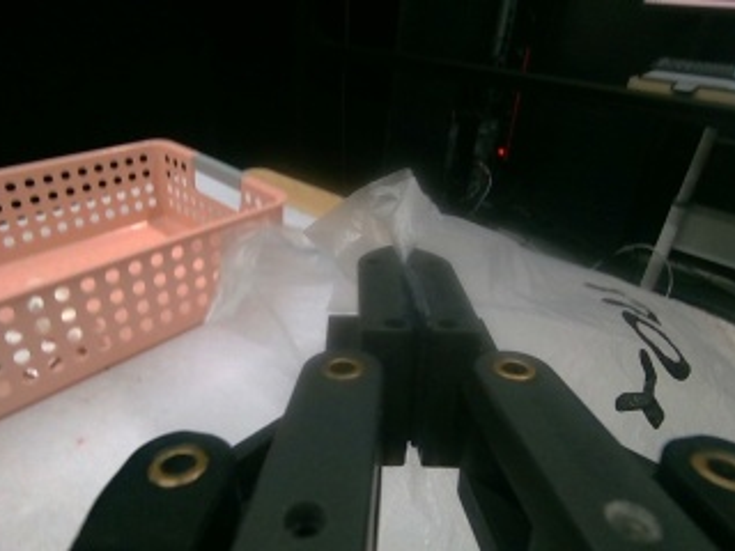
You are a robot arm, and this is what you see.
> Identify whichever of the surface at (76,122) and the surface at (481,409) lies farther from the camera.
The surface at (76,122)
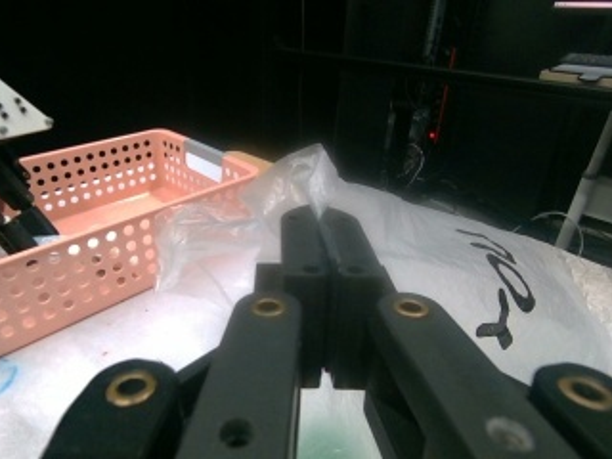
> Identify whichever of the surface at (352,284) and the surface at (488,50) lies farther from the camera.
The surface at (488,50)
